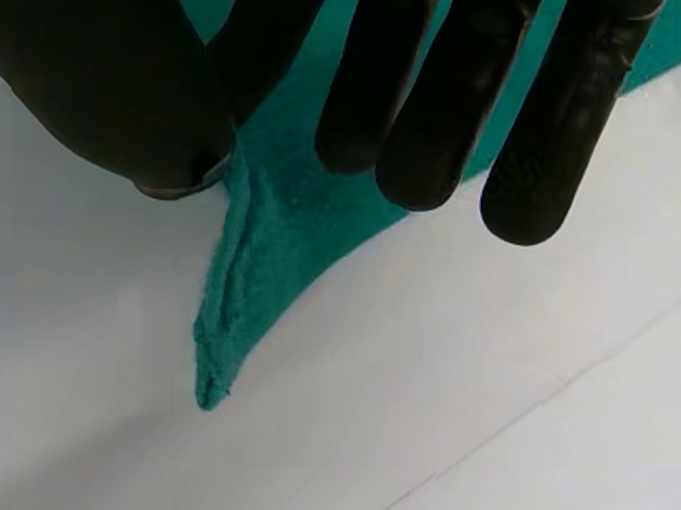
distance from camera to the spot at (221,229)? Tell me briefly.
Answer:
23.2 cm, roughly.
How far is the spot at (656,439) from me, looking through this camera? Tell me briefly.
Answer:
The depth is 34.3 cm.
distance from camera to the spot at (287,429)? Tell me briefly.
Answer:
Somewhere near 23.8 cm.
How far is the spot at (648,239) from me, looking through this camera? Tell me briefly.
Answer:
Somewhere near 34.4 cm.
